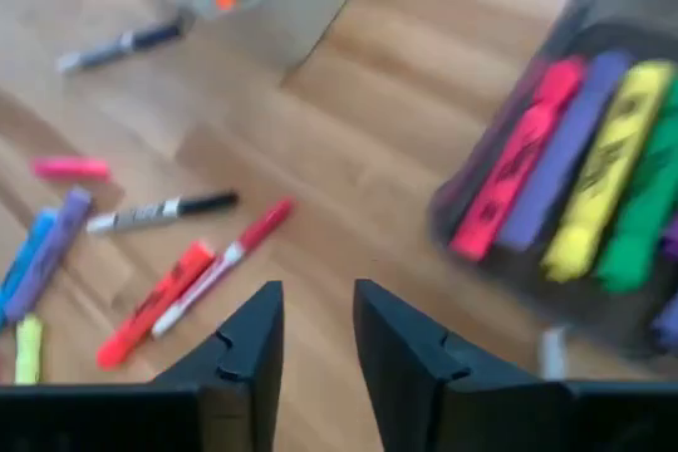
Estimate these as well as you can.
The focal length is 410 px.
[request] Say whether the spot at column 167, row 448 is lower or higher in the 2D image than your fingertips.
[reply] lower
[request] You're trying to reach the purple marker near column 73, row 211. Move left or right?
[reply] left
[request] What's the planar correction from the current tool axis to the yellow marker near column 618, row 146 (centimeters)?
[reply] right by 16.1, up by 2.2
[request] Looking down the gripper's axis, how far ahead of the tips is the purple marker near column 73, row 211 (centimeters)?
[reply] 22.2
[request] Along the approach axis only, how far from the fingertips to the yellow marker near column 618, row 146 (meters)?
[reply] 0.113
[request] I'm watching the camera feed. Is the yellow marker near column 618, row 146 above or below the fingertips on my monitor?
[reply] above
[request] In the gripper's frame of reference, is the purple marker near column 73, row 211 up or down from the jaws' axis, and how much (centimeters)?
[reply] down by 5.0
